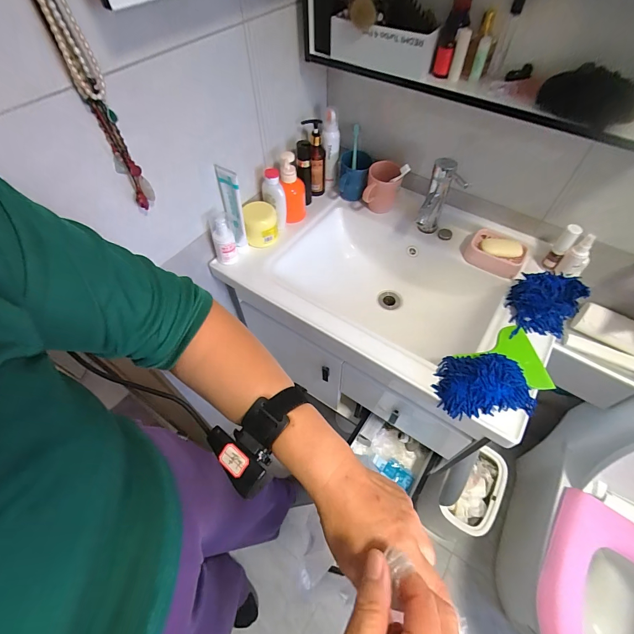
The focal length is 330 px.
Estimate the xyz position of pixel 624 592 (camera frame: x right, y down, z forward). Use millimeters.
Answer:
(814, 730, 834)

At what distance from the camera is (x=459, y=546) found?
106.1 cm

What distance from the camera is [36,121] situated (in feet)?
1.550

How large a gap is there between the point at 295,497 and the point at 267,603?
0.308 meters

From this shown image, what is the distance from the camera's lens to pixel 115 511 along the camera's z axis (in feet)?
0.750

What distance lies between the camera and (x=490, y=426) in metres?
0.541

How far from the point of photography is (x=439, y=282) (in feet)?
2.740

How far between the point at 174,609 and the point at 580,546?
3.044 ft

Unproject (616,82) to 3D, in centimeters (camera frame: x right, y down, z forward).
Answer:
(44.4, -34.5, 48.3)

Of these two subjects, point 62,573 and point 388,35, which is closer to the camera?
point 62,573

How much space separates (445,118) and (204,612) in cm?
120.0

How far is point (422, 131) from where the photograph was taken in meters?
0.910

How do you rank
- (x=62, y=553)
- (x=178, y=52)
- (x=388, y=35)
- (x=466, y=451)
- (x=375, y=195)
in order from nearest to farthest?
(x=62, y=553), (x=178, y=52), (x=388, y=35), (x=466, y=451), (x=375, y=195)

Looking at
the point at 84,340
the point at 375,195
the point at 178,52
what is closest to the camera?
the point at 84,340

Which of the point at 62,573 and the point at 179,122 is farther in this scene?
the point at 179,122

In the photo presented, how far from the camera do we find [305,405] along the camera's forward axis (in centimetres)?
31.7

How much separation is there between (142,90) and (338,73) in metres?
0.387

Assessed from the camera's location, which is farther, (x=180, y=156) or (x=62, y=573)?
(x=180, y=156)

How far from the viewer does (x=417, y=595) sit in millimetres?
197

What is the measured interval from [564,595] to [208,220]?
3.830 feet

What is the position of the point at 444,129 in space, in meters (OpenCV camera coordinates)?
(0.348, -0.506, 0.901)

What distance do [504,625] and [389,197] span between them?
129.8 cm

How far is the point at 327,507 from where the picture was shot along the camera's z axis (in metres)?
0.266
